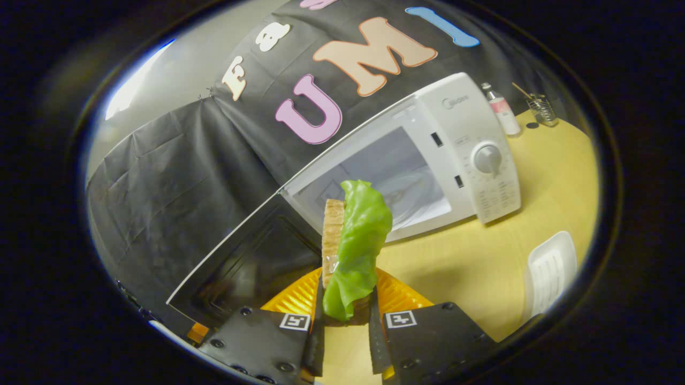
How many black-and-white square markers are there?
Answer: Two markers
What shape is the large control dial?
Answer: The dial is round.
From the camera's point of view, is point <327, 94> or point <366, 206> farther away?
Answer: point <327, 94>
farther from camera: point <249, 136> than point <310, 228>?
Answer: yes
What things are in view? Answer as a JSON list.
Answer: ["microwave", "lettuce", "bread", "table", "black cloth", "colourful letters", "bottle", "white container"]
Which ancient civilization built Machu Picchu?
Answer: Machu Picchu was built by the Inca.
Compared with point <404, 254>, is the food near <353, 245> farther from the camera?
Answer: no
